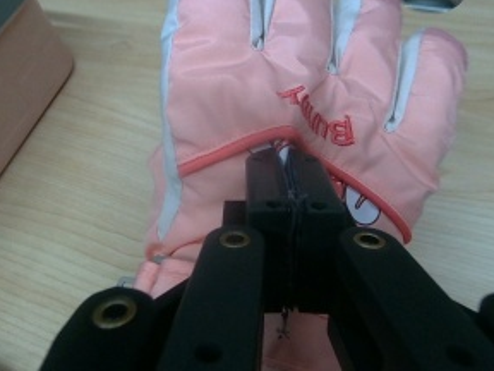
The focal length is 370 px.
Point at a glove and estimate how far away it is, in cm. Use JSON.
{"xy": [302, 76], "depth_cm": 11.9}
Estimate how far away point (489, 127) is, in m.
0.235
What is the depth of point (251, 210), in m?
0.079
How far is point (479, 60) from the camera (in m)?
0.262
